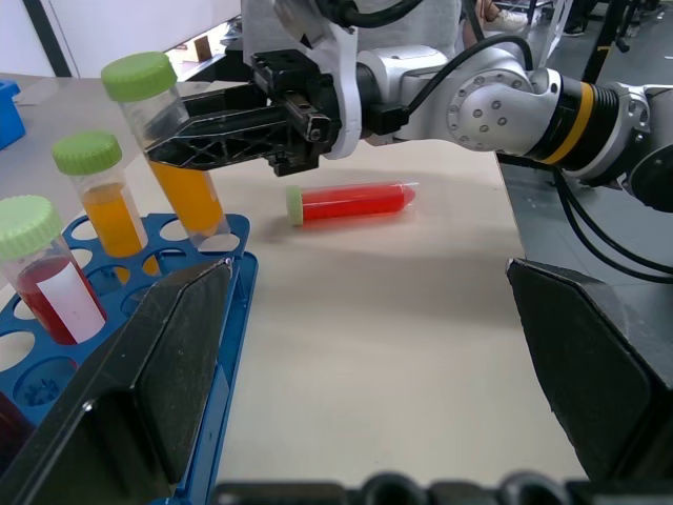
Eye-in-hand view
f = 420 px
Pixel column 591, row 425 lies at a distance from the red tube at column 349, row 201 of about 0.287m.
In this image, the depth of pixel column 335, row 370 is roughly 0.250m.
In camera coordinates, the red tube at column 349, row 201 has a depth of 0.346m.
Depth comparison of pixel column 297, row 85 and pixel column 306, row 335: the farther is pixel column 306, row 335.
